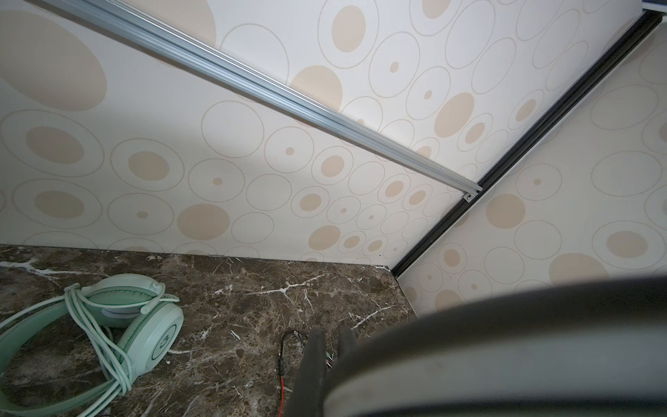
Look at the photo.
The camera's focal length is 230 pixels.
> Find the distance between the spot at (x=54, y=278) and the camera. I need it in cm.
Roughly 40.3 centimeters
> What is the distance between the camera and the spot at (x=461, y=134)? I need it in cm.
Roughly 61.4 centimeters
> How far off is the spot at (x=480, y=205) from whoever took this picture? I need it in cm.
Roughly 80.0 centimeters
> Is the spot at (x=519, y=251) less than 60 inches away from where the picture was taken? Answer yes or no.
Yes
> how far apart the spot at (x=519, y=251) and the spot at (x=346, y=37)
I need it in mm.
Roughly 729 millimeters
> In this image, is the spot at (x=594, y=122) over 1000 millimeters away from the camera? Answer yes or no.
No
